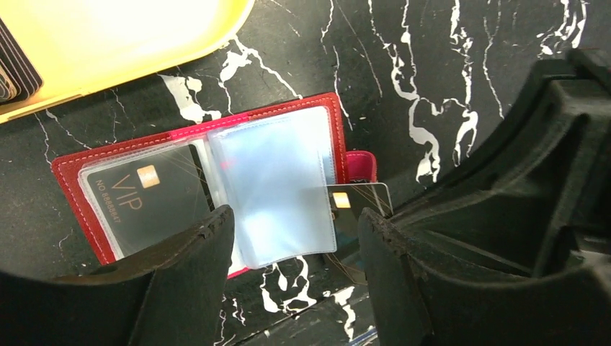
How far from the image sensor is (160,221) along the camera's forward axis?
0.599 feet

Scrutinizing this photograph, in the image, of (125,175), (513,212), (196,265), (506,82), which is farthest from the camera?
(506,82)

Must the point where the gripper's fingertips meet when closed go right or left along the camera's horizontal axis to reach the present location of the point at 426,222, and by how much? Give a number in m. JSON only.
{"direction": "right", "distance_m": 0.065}

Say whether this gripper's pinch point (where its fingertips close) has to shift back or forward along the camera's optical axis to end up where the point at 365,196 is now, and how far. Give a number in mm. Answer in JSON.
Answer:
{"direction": "forward", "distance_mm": 26}

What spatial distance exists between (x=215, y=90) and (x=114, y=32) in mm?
52

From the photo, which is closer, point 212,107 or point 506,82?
point 212,107

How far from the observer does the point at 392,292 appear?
0.095 meters

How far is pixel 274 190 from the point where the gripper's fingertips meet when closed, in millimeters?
47

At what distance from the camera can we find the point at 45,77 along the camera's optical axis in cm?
14.0

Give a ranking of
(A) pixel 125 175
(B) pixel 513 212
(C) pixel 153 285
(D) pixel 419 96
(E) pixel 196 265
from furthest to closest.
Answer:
(D) pixel 419 96 > (A) pixel 125 175 > (B) pixel 513 212 > (E) pixel 196 265 > (C) pixel 153 285

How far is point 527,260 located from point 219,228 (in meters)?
0.131

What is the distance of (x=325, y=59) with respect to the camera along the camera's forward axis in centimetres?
18.6

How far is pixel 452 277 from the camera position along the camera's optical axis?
65mm

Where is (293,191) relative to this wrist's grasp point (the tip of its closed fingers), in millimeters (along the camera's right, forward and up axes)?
(-2, 49, 8)

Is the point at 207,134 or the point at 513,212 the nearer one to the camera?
the point at 513,212

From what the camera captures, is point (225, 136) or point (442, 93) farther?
point (442, 93)

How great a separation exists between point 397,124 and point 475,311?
7.18 inches

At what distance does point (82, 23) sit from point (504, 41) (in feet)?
0.877

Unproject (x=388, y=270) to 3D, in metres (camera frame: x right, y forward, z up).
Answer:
(0.028, 0.099, -0.030)

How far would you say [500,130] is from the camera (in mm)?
137

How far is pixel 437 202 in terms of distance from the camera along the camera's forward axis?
147 millimetres

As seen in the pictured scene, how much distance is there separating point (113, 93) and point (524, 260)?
0.207m

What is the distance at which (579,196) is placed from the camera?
0.106 meters

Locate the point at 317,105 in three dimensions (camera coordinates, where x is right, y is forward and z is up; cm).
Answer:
(1.1, 19.1, 4.3)

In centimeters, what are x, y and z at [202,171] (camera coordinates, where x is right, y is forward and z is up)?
(-5.7, 18.1, 0.2)

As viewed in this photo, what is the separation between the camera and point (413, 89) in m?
0.214

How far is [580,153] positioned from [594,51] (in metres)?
0.054
